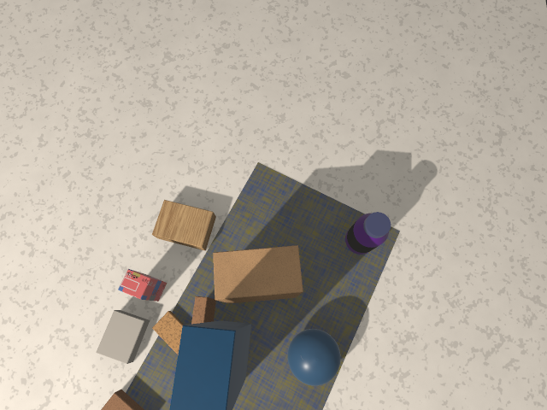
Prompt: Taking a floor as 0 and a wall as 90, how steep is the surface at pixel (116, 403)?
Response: 0 degrees

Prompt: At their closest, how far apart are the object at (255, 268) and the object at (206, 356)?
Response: 0.9 inches

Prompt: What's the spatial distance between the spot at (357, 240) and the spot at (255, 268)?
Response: 6.2 inches

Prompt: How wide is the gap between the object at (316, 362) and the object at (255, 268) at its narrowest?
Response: 1.7 inches

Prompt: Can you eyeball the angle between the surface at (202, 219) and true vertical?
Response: 90 degrees

